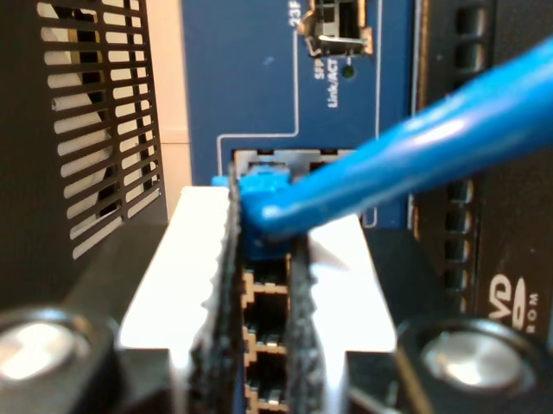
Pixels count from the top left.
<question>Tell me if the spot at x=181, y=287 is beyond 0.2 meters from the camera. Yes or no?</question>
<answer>No</answer>
